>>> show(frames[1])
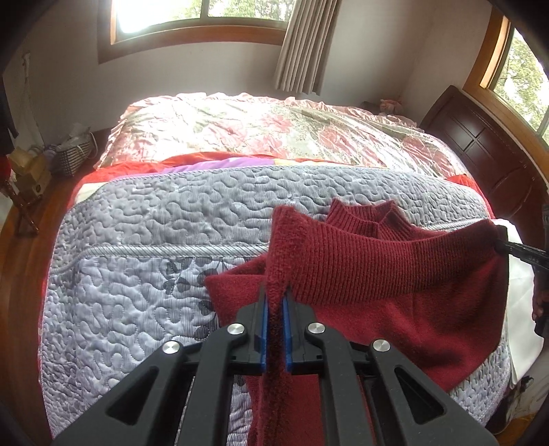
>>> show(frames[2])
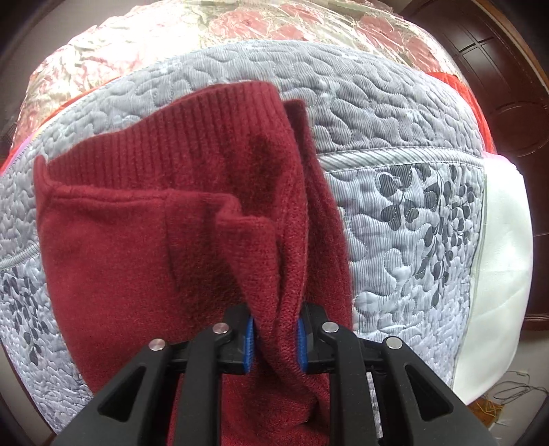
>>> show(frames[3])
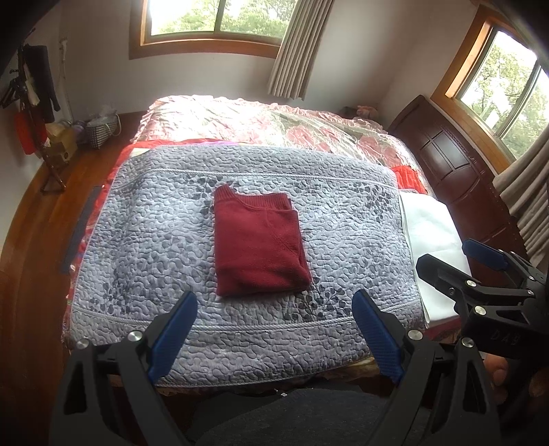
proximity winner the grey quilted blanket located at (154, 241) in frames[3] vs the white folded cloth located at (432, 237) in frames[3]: the grey quilted blanket
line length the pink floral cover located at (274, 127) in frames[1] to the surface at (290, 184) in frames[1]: 651 mm
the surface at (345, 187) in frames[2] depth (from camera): 155 mm
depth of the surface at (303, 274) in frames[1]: 148 mm
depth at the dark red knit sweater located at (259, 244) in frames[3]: 508 mm
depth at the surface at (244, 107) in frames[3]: 1288 mm
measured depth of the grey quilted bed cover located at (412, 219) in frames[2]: 158 mm
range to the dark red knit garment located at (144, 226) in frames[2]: 118 mm
